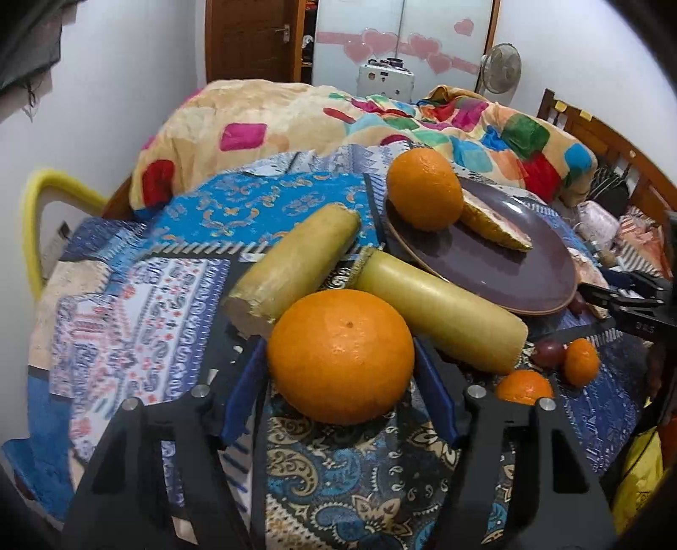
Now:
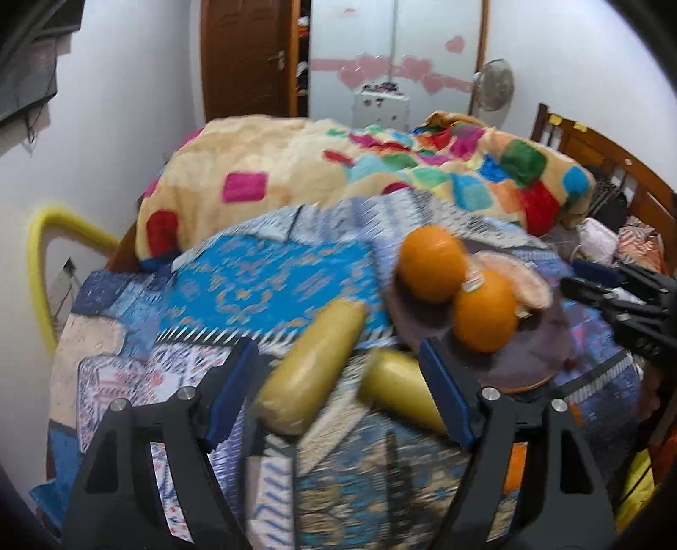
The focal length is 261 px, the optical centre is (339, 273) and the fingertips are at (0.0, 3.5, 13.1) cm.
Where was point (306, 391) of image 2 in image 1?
[284, 284]
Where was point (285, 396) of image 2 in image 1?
[259, 288]
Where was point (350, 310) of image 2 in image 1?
[340, 213]
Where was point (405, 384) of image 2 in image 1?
[398, 281]
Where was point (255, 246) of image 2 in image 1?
[248, 179]
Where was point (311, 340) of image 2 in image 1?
[295, 238]
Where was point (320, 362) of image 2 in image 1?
[303, 257]
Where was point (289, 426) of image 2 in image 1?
[262, 324]
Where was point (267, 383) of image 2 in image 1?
[241, 279]
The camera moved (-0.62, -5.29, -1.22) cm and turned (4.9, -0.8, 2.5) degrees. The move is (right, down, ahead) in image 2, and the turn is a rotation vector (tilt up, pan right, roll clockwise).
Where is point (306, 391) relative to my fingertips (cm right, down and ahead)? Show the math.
In image 1: (284, 284)
Lens distortion: too large to triangulate
Depth by eye ~ 14.3 cm
Right of the camera ~ -2.0 cm
Down from the camera ~ 7.0 cm
From the fingertips = (right, down, depth) - fingertips = (-2.0, 7.0, 14.3) - (0.0, 3.5, 13.1) = (-2.0, 3.5, 1.2) cm
Is that point where the fingertips would close? no
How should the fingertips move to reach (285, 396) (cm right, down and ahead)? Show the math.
In image 1: (259, 288)
Lens distortion: too large to triangulate
Depth by eye ~ 13.8 cm
Right of the camera ~ -3.2 cm
Down from the camera ~ 7.2 cm
From the fingertips = (right, down, depth) - fingertips = (-3.2, 7.2, 13.8) - (0.0, 3.5, 13.1) = (-3.2, 3.7, 0.7) cm
Is that point where the fingertips would close? no
